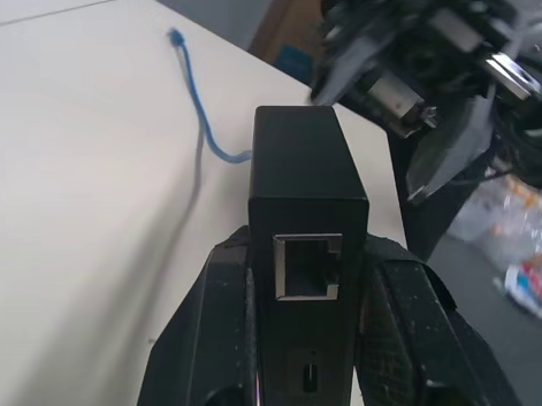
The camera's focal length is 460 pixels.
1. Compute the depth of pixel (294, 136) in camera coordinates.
100 mm
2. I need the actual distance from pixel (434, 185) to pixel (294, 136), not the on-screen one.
94 mm
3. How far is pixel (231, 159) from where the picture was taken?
370 mm
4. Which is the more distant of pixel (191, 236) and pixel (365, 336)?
pixel (191, 236)
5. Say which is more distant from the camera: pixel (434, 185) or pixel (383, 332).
pixel (434, 185)
